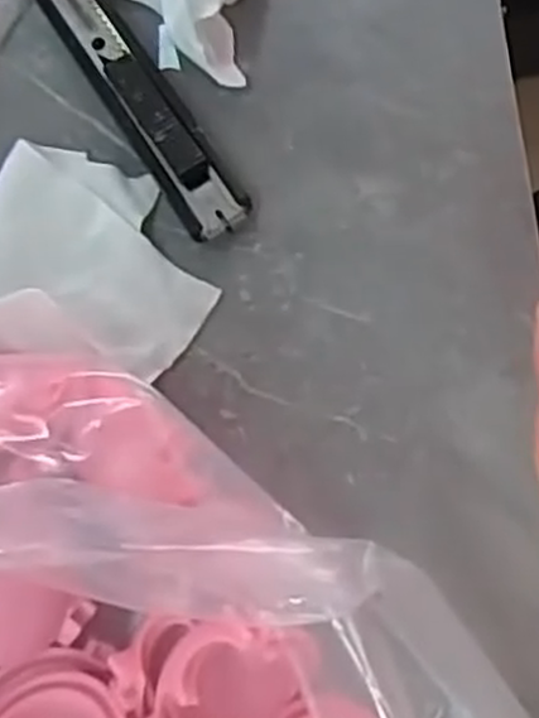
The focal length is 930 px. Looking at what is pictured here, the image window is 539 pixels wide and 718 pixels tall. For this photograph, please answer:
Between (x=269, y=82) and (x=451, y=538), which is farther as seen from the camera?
(x=269, y=82)

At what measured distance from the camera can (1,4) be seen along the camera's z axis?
0.22m

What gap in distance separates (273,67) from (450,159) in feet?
0.16

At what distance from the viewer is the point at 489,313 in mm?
198

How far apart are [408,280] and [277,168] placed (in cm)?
4.0

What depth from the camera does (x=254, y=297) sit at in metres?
0.20

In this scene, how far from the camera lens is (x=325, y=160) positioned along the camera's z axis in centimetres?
20.9

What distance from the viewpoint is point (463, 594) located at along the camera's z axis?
0.19 m

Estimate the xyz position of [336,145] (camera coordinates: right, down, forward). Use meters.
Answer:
(0.015, -0.049, 0.209)

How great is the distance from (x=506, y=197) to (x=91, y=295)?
3.69 inches

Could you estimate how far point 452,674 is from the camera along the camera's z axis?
0.491 ft

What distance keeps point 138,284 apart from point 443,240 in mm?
68

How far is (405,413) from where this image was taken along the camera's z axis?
19.6 centimetres

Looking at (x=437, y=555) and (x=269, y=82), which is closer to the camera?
(x=437, y=555)

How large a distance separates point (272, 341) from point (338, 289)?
1.8 centimetres

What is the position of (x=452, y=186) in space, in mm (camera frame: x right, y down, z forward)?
(41, -39, 205)

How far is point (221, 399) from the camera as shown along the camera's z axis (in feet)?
0.65

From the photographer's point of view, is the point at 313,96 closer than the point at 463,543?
No

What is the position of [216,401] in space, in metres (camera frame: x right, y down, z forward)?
(-0.011, 0.008, 0.199)

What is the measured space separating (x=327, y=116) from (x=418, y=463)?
80 mm

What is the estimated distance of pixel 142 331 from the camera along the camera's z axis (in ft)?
0.66
